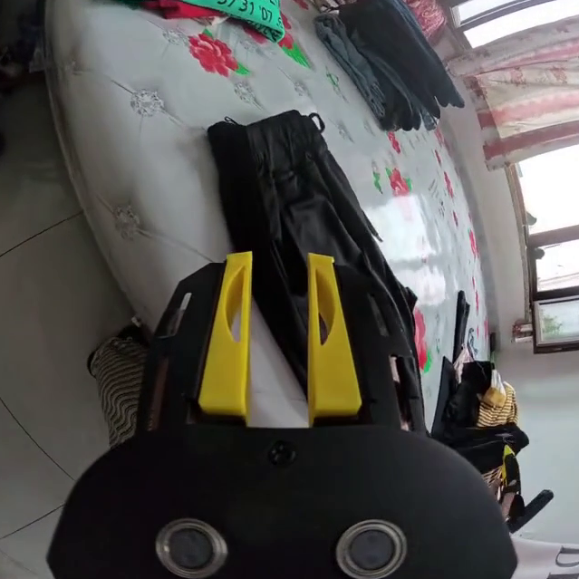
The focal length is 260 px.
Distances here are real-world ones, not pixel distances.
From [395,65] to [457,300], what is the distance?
0.928 m

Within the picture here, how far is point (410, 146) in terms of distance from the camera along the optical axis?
76.3cm

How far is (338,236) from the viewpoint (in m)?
0.342

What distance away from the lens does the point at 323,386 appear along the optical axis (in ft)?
0.232

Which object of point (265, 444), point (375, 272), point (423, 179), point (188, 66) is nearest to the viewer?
point (265, 444)

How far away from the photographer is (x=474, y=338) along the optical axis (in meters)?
1.275

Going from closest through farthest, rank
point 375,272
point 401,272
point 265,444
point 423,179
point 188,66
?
point 265,444, point 188,66, point 375,272, point 401,272, point 423,179

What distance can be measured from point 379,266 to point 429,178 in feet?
2.333

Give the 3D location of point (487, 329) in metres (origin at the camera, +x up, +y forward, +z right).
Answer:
(-0.421, 1.904, 1.796)

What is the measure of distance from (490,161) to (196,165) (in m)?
1.854

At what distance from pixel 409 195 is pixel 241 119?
22.67 inches

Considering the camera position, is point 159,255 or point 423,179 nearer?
point 159,255

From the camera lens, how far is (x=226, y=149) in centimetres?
22.9

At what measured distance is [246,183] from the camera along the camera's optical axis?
0.233 metres

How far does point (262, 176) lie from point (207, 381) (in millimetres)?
217

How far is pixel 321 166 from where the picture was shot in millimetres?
304

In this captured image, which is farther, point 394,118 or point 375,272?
point 394,118

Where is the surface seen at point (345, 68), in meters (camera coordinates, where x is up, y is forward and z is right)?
(0.566, 0.490, 0.151)

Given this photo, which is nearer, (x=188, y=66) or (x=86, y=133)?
(x=86, y=133)

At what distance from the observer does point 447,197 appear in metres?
1.078

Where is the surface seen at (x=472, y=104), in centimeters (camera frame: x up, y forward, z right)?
(119.5, 114.9, 126.6)

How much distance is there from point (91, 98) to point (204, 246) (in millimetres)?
198

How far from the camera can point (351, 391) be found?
0.069m
